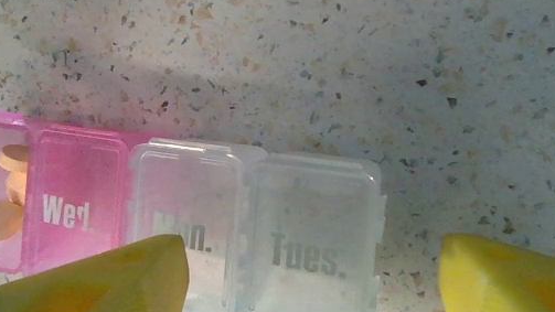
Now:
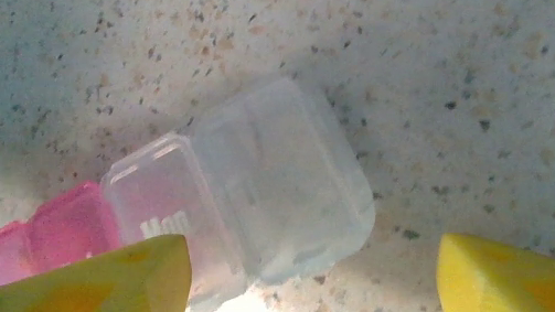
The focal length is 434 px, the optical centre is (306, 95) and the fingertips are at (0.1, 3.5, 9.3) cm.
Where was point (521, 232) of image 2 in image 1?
[480, 201]
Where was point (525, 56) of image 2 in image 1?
[492, 39]
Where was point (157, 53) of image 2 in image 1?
[131, 20]
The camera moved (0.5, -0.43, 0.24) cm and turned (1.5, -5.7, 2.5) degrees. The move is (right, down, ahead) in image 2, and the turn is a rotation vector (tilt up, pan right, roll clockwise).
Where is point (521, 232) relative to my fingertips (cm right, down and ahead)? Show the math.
Match in image 1: (480, 201)
Lens distortion: small
Without the rotation = (480, 201) rotated by (-1.5, 5.7, -2.5) degrees = (539, 209)
Disparity in y = 209 - 232 = -23 px
Pixels from centre = 209 - 95 = 114 px
Depth = (focal length × move down - pixels from centre × move ahead) / disparity = (434 × (-0.43) - 114 × 0.24) / (-23) = (-186.62 - 27.36) / (-23) = -213.98 / (-23) = 9.3 cm
Right of the camera = (x - centre x) × depth / focal length = (521 - 306) × 9.3 / 434 = 4.6 cm
Down from the camera = (y - centre y) × depth / focal length = (232 - 95) × 9.3 / 434 = 2.9 cm
Offset = (right, down, depth) - fingertips = (4.6, 2.9, 9.3) - (0.1, 3.5, 9.3) = (4.5, -0.6, 0.0) cm
Between the fingers? maybe
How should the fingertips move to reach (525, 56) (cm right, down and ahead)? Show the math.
Match in image 1: (492, 39)
Lens distortion: small
Without the rotation = (492, 39) rotated by (-1.5, 5.7, -2.5) degrees = (542, 39)
Disparity in x = 542 - 525 = 17 px
Pixels from centre = 542 - 306 = 236 px
Depth = (focal length × move right - pixels from centre × move ahead) / disparity = (434 × 0.5 - 236 × 0.24) / 17 = (217 - 56.64) / 17 = 160.36 / 17 = 9.4 cm
Right of the camera = (x - centre x) × depth / focal length = (525 - 306) × 9.4 / 434 = 4.7 cm
Down from the camera = (y - centre y) × depth / focal length = (56 - 95) × 9.4 / 434 = -0.8 cm
Offset = (right, down, depth) - fingertips = (4.7, -0.8, 9.4) - (0.1, 3.5, 9.3) = (4.6, -4.3, 0.1) cm
Between the fingers? no
